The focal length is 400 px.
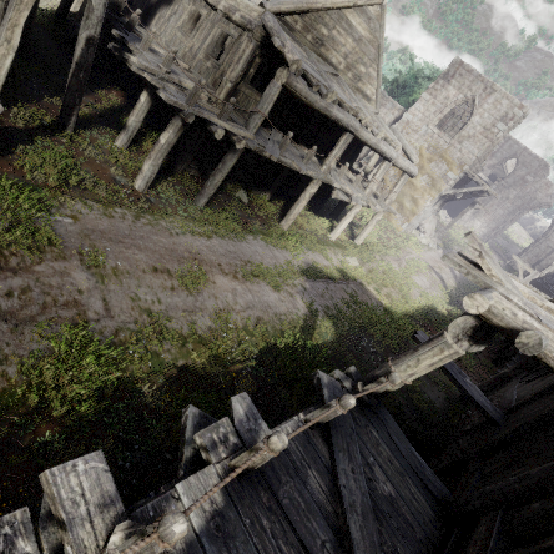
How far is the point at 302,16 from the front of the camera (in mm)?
13225

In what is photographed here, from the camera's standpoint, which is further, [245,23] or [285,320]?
[245,23]

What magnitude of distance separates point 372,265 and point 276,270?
360 inches

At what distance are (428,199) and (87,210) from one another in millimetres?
25749

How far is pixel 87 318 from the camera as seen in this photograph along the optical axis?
6868 mm

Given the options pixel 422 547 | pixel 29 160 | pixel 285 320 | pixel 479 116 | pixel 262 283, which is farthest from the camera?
pixel 479 116

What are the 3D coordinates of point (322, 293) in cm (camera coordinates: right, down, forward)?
(159, 55, 1428)

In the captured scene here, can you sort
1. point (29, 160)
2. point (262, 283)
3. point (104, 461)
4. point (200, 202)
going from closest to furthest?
point (104, 461)
point (29, 160)
point (262, 283)
point (200, 202)

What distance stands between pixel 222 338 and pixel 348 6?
12607 mm

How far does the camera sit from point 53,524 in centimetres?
331

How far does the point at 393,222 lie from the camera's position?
30.6m

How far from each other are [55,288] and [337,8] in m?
13.2

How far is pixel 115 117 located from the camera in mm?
13739

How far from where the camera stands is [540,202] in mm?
45936

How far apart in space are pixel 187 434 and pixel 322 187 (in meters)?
17.2

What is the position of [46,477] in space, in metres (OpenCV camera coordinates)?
(-1.92, 1.65, 3.36)

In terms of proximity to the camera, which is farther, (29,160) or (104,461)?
(29,160)

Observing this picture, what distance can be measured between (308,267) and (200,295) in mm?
6363

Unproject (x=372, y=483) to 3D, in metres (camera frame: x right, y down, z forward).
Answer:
(1.29, 2.79, 5.73)

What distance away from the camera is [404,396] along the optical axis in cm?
1311

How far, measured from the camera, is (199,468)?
15.0 ft

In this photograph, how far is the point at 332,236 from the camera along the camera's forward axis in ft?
66.5

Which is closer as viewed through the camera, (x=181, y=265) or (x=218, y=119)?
(x=181, y=265)
